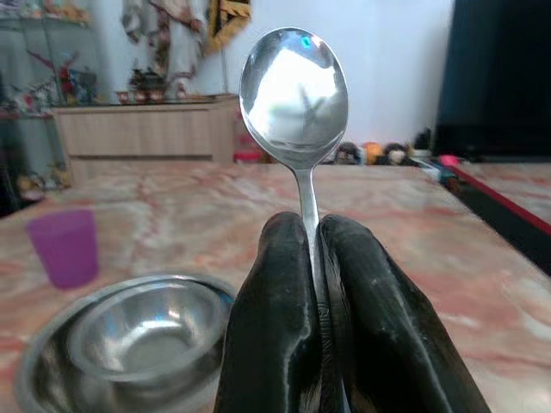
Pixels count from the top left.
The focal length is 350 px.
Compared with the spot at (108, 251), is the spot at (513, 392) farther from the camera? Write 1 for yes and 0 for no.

0

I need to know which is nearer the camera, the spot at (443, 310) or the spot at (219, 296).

spot at (219, 296)

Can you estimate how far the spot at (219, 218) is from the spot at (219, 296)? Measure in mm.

307

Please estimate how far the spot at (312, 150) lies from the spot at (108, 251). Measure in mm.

461

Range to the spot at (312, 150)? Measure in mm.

125

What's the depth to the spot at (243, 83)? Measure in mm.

127

